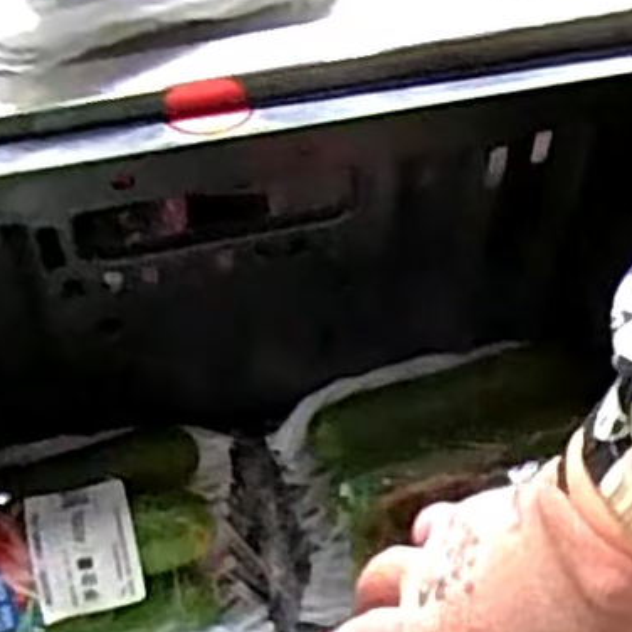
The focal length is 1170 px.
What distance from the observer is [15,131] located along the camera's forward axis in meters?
0.41

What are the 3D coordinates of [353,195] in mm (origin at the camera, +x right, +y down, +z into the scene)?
(15, -48, 462)

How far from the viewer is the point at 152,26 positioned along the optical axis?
0.42 m

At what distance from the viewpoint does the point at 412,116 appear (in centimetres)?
43.2

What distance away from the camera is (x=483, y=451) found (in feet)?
1.70

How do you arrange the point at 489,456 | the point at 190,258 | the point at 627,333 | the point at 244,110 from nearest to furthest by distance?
1. the point at 627,333
2. the point at 244,110
3. the point at 190,258
4. the point at 489,456

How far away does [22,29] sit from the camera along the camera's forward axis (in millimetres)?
401

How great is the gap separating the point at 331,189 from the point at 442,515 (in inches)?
5.41

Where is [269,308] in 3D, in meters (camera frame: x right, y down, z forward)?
(-0.020, -0.004, 0.510)

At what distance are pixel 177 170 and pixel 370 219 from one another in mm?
90

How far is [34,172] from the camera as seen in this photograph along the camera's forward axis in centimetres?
41.2

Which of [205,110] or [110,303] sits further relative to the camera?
[110,303]

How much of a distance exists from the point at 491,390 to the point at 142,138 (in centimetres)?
22.9

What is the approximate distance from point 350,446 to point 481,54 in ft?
0.65

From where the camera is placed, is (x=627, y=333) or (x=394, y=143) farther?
(x=394, y=143)

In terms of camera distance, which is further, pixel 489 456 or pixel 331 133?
pixel 489 456

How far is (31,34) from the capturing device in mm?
401

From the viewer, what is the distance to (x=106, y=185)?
0.42 meters

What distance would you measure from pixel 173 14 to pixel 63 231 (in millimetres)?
90

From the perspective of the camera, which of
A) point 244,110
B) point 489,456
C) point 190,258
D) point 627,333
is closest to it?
point 627,333

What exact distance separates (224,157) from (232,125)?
13mm

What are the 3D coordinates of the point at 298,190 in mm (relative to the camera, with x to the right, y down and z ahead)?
(-7, -49, 451)

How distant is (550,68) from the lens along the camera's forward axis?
43.6 centimetres
